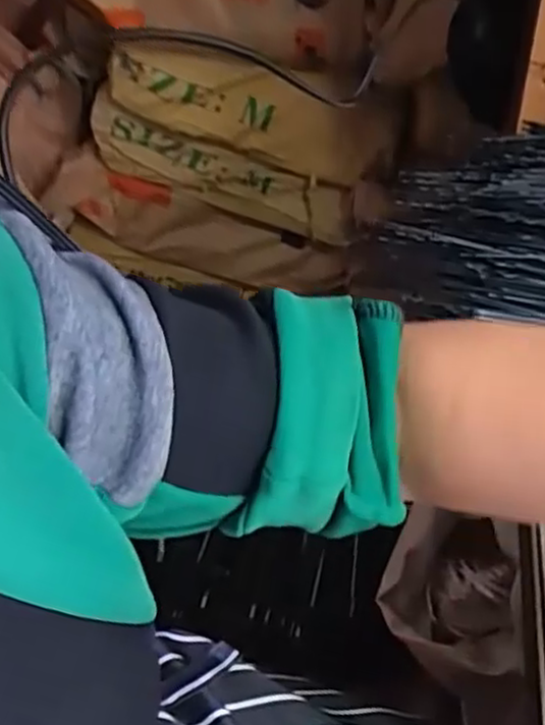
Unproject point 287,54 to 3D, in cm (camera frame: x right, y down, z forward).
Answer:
(2.5, -44.9, 111.4)

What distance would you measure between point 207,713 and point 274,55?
3.110 ft

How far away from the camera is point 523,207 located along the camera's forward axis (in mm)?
524

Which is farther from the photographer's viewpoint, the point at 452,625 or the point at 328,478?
the point at 452,625

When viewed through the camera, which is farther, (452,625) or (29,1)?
(29,1)

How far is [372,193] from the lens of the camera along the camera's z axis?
117.0 cm

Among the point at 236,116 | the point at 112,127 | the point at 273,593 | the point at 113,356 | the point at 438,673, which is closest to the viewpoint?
the point at 113,356

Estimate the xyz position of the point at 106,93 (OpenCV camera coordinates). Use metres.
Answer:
(-0.272, -0.447, 1.298)

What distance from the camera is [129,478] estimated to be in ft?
0.83

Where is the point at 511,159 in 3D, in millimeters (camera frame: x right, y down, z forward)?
(189, -159, 577)

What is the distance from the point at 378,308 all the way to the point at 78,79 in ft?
4.20

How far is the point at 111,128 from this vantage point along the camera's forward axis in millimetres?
1339

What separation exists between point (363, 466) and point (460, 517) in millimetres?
599

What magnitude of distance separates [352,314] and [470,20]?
0.52m

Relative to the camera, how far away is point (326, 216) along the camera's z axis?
1271 millimetres

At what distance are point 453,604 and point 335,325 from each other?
67.8 centimetres

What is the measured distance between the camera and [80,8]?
1.31 meters

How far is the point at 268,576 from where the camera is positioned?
1.09 metres

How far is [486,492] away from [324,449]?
0.222 ft

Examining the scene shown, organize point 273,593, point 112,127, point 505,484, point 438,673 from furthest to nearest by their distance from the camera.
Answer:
1. point 112,127
2. point 273,593
3. point 438,673
4. point 505,484

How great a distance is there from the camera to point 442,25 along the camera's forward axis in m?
0.75

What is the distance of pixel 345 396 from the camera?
28.2 cm

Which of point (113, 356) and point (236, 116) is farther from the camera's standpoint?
point (236, 116)
